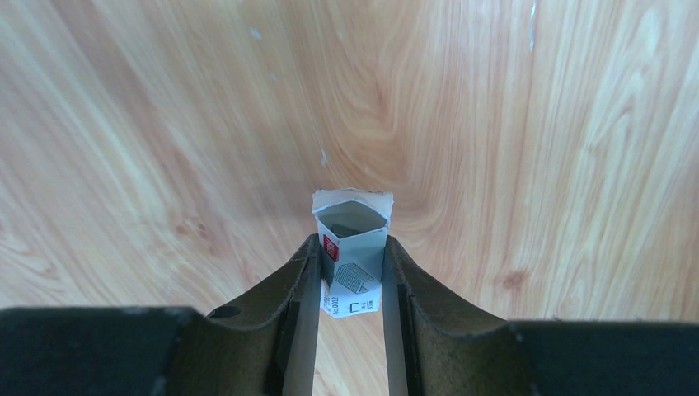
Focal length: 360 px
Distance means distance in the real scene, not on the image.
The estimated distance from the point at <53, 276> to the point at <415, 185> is 211 mm.
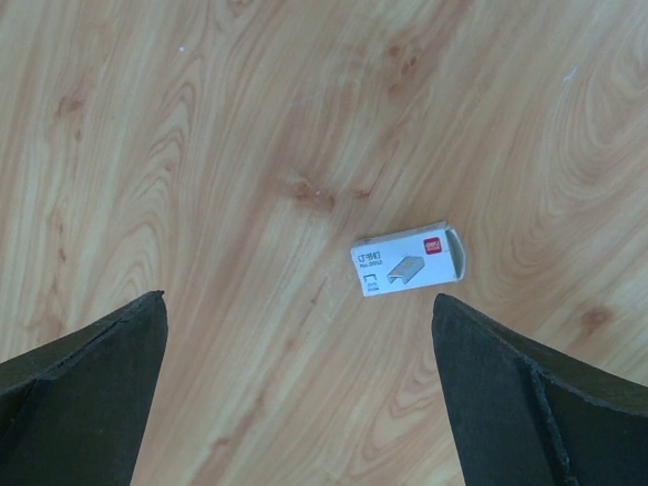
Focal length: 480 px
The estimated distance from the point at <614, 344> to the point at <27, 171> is 403 mm.
